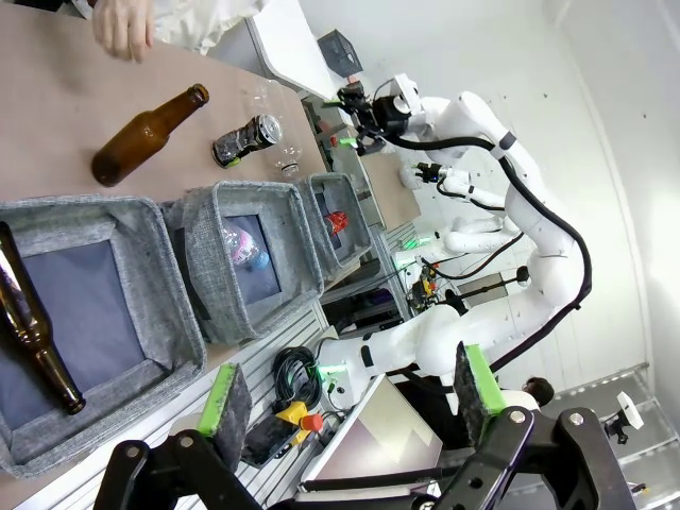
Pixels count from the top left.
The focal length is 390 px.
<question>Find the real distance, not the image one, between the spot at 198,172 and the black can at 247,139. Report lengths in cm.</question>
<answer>about 10.3 centimetres</answer>
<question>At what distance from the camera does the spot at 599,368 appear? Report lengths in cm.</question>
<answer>about 324.3 centimetres</answer>
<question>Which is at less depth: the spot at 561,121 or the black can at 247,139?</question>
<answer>the black can at 247,139</answer>
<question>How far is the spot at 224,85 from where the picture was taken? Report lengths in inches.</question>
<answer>about 30.4 inches</answer>
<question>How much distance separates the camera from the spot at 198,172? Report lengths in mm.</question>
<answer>about 625 millimetres</answer>
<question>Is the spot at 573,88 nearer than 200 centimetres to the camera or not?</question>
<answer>no</answer>
